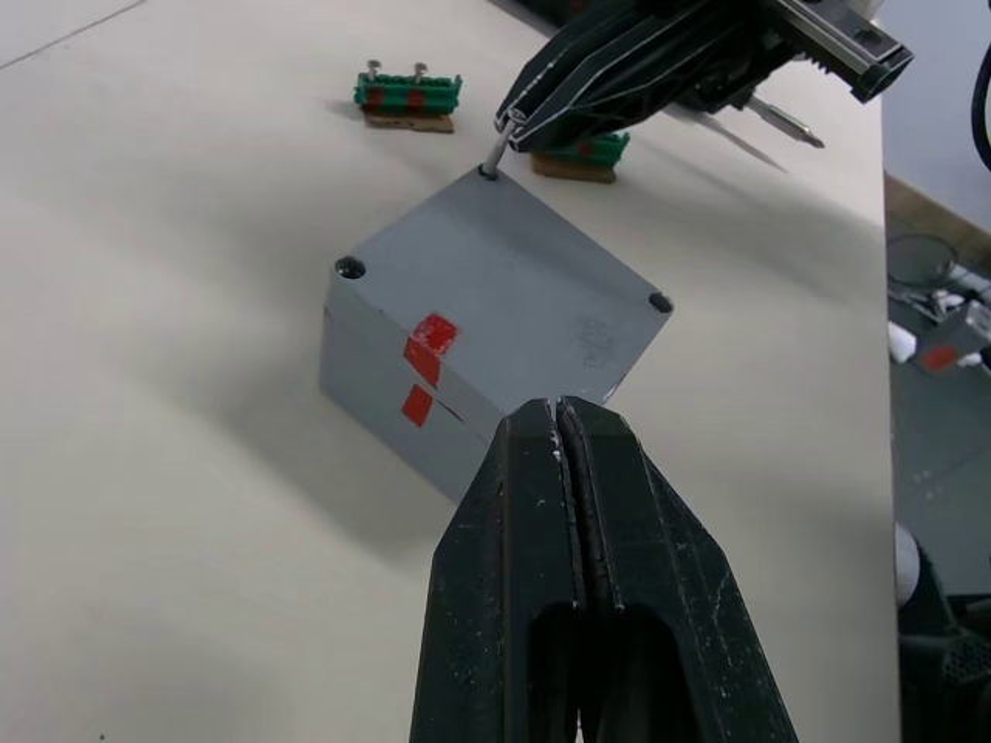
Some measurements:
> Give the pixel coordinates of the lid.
(513, 287)
